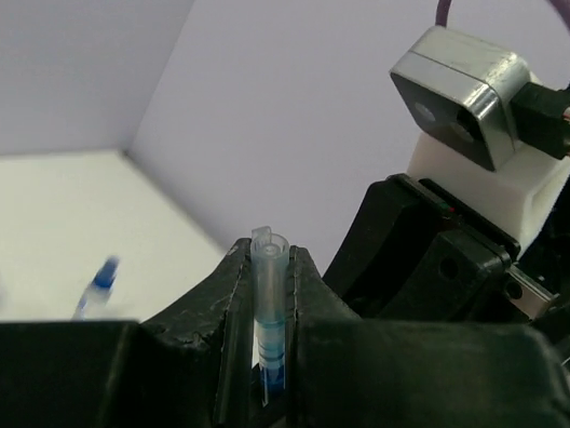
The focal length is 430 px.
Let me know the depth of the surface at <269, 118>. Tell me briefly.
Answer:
It's roughly 80.7 cm from the lens.
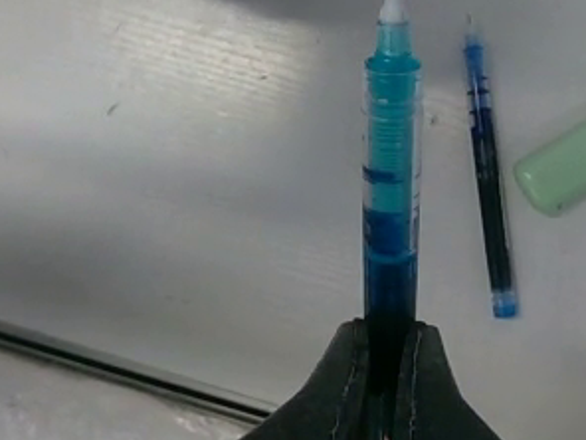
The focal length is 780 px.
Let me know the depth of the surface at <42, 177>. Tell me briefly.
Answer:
It's roughly 37.9 cm from the lens.
